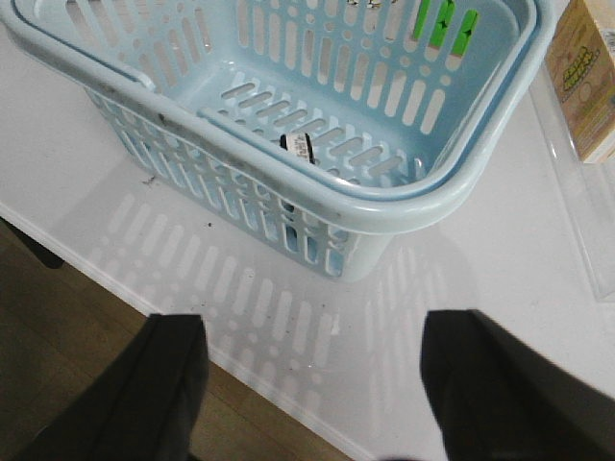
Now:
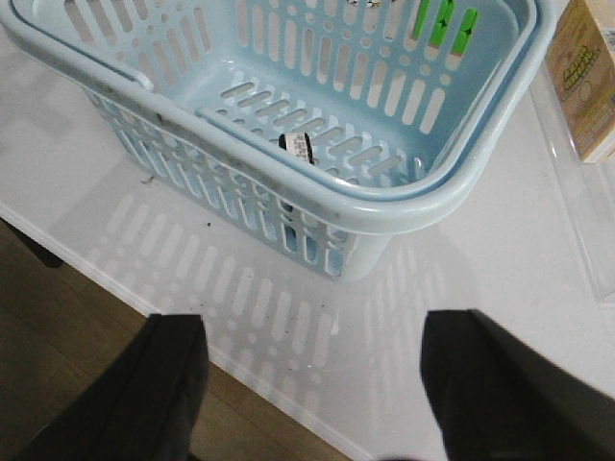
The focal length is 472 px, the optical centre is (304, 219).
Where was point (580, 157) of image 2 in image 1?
[580, 158]
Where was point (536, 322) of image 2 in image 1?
[536, 322]
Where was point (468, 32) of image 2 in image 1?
[468, 33]
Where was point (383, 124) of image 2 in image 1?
[384, 124]
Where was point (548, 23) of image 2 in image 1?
[548, 24]
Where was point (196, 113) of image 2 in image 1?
[197, 114]
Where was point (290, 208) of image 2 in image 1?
[291, 208]
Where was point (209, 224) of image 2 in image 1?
[209, 224]
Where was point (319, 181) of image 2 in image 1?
[320, 181]
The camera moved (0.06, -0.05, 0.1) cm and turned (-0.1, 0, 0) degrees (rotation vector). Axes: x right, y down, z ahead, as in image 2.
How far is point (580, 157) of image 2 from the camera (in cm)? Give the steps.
Match in image 1: (580, 158)
Lens distortion: small
Corrected for the turn = (580, 158) rotated by (0.1, 0, 0) degrees = (580, 157)
Parallax in x = 580 - 580 = 0 px, too small to triangulate
Estimated depth ≈ 46.8 cm
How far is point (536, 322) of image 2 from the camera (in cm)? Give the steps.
Match in image 1: (536, 322)
Lens distortion: small
Corrected for the turn = (536, 322) rotated by (0.1, 0, 0) degrees = (536, 321)
Parallax in y = 321 - 322 = -1 px, too small to triangulate
Estimated depth ≈ 39.6 cm
